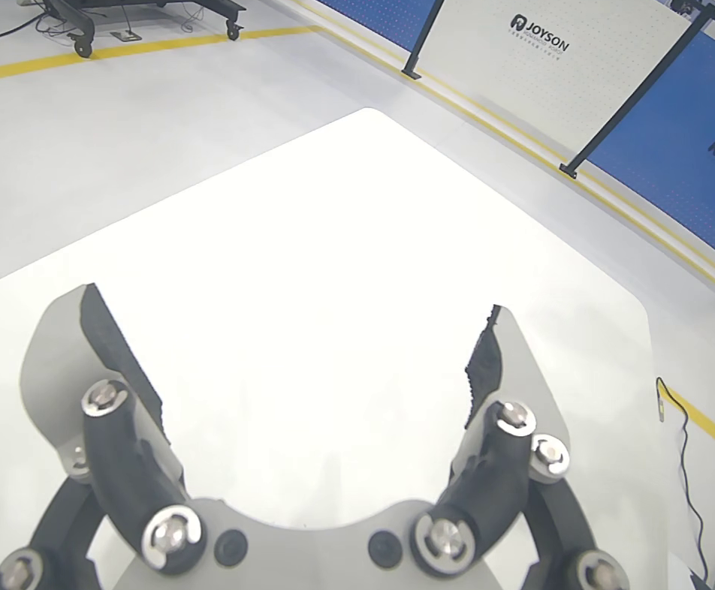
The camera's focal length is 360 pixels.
How far does the camera sit from the spot at pixel (309, 106)? -> 1.972 m
By what amount is the spot at pixel (414, 435) deeper than the spot at pixel (174, 543)? -> 0.251 m
How far from the camera would you say the spot at pixel (664, 179) is? -> 2.536 m
How far does the spot at pixel (396, 180) lie from the point of view of this shot? -> 0.538 m
Relative to the camera, is the spot at pixel (245, 361) nearer than the spot at pixel (444, 360)? -> yes
dist the spot at pixel (245, 361) to the spot at pixel (309, 106)? -> 2.035 m
Can you estimate how far the spot at pixel (444, 360) is from the spot at pixel (396, 180)? -> 0.290 m
